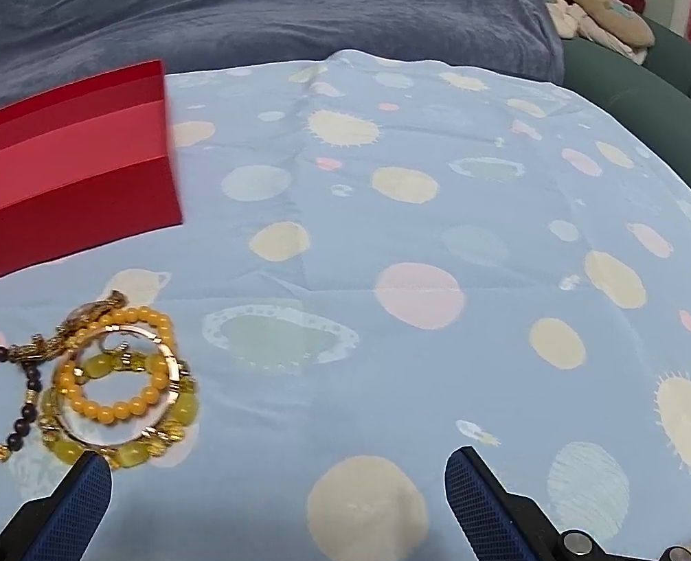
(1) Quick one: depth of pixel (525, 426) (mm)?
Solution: It's 172 millimeters away.
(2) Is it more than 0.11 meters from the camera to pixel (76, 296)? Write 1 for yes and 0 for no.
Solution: 1
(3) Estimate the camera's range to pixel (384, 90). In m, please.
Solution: Roughly 0.428 meters from the viewpoint.
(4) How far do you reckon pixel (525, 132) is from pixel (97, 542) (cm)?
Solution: I'd say 46.2 centimeters.
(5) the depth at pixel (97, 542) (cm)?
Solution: Estimated at 11.9 centimeters.
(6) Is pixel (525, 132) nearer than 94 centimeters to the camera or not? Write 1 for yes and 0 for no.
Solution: 1
